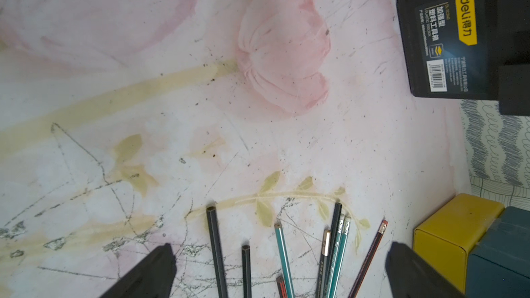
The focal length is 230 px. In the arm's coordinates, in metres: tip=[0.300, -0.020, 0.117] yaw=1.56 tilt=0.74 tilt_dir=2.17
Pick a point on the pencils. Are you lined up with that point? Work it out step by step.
Pencils: at (286, 269)
Going straight down, the gripper lands at: (203, 192)
Gap right in the picture ≈ 0.078 m
Gap up in the picture ≈ -0.089 m
Picture right, in the arm's axes = (cos(yaw), sin(yaw)) = (cos(1.56), sin(1.56)) = (0.011, 1.000)
Picture up, in the arm's axes = (-sin(yaw), cos(yaw)) = (-1.000, 0.011)
Move = gap right × picture right + gap up × picture up = 0.078 × (0.011, 1.000) + (-0.089) × (-1.000, 0.011) = (0.090, 0.077) m
New position = tip + move = (0.300, -0.020) + (0.090, 0.077) = (0.390, 0.057) m
Length of the move = √(0.090² + 0.077²) = 0.118 m
Lined up (within 0.02 m)? 0.118 ≥ 0.02, so no
